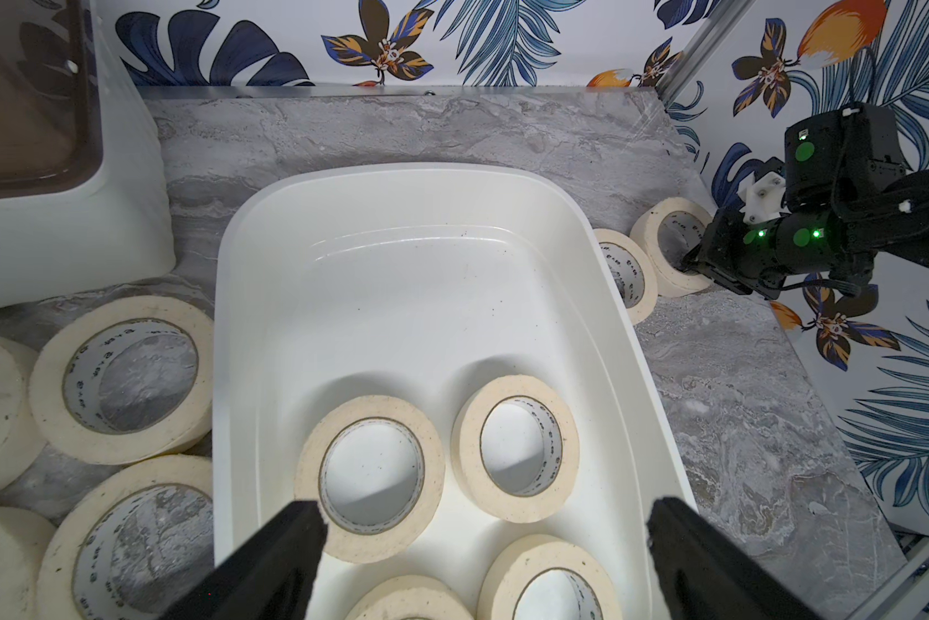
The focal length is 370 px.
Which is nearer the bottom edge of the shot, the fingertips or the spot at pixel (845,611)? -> the spot at pixel (845,611)
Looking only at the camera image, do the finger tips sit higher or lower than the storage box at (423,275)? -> lower
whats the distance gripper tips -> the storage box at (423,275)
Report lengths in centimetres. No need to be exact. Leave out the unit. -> 32
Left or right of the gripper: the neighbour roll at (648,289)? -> right
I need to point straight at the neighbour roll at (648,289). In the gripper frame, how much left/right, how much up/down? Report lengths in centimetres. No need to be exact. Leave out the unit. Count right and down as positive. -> 19, 9
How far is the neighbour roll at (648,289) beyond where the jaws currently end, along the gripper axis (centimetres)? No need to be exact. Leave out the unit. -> 34
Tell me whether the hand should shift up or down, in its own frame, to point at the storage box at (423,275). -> down
